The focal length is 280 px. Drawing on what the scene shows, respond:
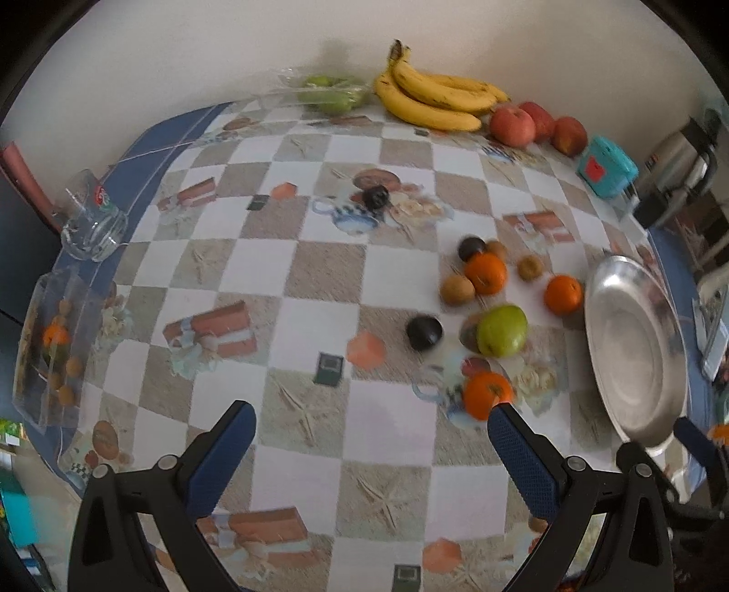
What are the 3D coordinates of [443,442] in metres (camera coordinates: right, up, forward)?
(0.056, -0.092, 0.192)

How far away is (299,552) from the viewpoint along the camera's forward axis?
0.505 ft

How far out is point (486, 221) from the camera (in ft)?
0.891

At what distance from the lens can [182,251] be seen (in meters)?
0.252

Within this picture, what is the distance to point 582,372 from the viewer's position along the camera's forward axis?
21.3 centimetres

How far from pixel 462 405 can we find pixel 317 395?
11.2 centimetres

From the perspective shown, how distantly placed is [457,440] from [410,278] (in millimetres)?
142

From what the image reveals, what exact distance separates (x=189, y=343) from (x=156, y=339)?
4.5 cm

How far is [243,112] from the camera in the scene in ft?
1.205

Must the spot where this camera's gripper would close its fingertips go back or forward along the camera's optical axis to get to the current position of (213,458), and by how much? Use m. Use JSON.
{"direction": "back", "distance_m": 0.060}

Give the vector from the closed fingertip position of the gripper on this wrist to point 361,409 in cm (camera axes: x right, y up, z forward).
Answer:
(-0.6, -3.1, 7.0)

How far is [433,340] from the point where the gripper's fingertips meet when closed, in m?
0.091

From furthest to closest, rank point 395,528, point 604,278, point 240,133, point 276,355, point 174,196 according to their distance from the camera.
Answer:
1. point 240,133
2. point 174,196
3. point 604,278
4. point 276,355
5. point 395,528

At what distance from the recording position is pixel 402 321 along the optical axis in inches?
8.98

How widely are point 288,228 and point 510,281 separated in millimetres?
225

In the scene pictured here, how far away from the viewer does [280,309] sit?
229 mm

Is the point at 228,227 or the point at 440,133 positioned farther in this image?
the point at 440,133

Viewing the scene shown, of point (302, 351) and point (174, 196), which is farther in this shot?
point (174, 196)

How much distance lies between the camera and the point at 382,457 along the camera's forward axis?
0.188 metres

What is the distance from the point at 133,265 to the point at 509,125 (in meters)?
0.544

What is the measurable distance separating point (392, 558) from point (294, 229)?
1.000 ft

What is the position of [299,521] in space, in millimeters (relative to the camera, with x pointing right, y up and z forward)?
(-52, -150, 165)

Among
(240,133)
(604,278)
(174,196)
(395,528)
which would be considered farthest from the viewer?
(240,133)

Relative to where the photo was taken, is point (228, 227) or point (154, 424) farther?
point (228, 227)

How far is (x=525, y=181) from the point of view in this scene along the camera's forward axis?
30.2 cm

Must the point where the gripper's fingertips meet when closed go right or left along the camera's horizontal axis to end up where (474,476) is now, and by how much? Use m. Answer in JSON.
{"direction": "right", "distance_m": 0.081}

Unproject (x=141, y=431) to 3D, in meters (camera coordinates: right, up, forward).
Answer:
(-0.213, -0.103, 0.181)
